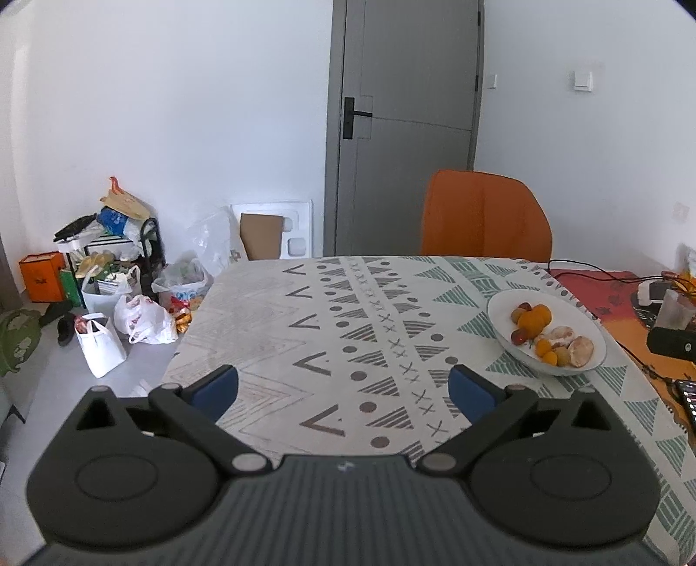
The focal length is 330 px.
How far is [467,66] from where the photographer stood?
1.46m

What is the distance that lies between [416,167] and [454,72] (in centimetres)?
64.9

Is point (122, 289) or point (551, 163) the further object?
point (122, 289)

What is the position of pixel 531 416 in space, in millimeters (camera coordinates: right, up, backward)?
(55, -37, -80)

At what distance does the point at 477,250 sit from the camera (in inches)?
36.90

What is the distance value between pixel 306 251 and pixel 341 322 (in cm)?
146.6

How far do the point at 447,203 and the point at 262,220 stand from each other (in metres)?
1.16

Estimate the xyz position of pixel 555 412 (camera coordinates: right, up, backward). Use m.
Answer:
(0.062, -0.036, -0.077)

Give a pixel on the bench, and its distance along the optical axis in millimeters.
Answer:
(270, 314), 473 millimeters

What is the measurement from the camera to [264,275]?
57.6cm

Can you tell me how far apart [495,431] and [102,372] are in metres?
1.68

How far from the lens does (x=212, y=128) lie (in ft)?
4.87

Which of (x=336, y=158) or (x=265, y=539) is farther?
(x=336, y=158)

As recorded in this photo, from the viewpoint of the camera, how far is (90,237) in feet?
4.75

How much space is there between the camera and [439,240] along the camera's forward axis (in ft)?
2.78

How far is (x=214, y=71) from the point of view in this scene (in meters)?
1.32

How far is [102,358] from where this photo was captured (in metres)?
1.16

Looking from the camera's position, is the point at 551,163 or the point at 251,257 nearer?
the point at 551,163
